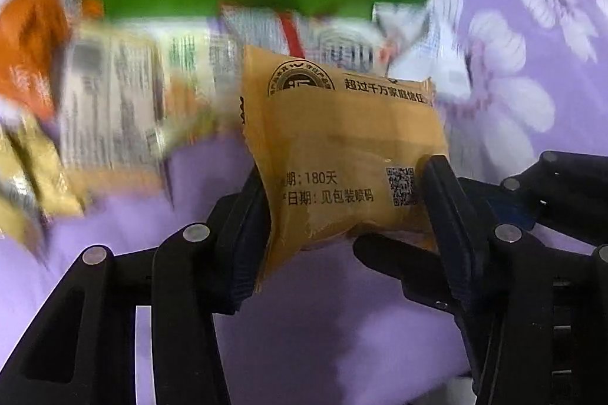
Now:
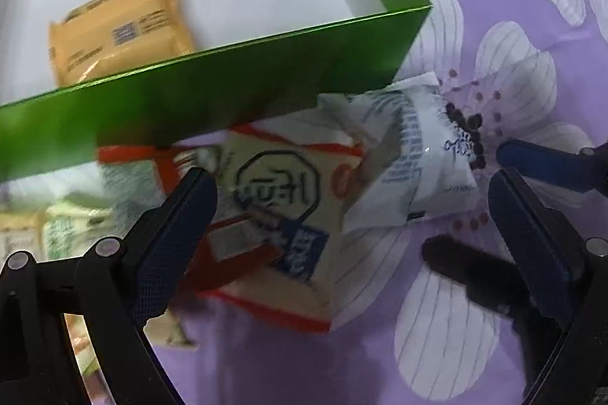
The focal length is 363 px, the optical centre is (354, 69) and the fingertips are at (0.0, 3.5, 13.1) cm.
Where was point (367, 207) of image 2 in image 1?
[403, 66]
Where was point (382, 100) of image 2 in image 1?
[416, 14]
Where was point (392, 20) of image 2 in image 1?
out of view
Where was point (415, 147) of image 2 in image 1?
[436, 37]
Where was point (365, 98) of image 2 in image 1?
[406, 10]
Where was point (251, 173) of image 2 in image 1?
[328, 36]
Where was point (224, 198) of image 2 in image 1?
[311, 47]
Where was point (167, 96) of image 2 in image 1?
out of view
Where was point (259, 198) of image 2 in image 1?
[332, 54]
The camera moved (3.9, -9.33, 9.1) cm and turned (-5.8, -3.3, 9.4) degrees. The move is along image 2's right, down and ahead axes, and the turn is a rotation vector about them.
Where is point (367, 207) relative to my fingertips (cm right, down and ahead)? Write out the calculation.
Match in image 1: (403, 66)
Lens distortion: small
Corrected for the turn = (403, 66) rotated by (5.8, 3.3, -9.4) degrees = (421, 19)
Shift in y = 19 - 207 = -188 px
Pixels from centre = 19 - 69 = -50 px
Depth = (focal length * move down - pixels from centre * move ahead) / shift = (363 * (-9.33) - (-50) * 9.1) / (-188) = (-3386.79 - (-455)) / (-188) = -2931.79 / (-188) = 15.6 cm
Right of the camera: about 0.6 cm
Down from the camera: about 6.2 cm
Offset = (right, down, depth) - fingertips = (0.6, 6.2, 15.6) - (0.0, 3.5, 13.1) = (0.6, 2.7, 2.5) cm
Between the fingers? no
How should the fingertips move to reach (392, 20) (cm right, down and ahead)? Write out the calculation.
Match in image 1: out of view, so can't triangulate
Depth by eye: about 15.7 cm
Right of the camera = (x - centre x) * depth / focal length = (392 - 354) * 15.7 / 363 = 1.6 cm
Down from the camera = (y - centre y) * depth / focal length = (20 - 69) * 15.7 / 363 = -2.1 cm
Offset = (right, down, depth) - fingertips = (1.6, -2.1, 15.7) - (0.0, 3.5, 13.1) = (1.6, -5.6, 2.6) cm
Between the fingers? no
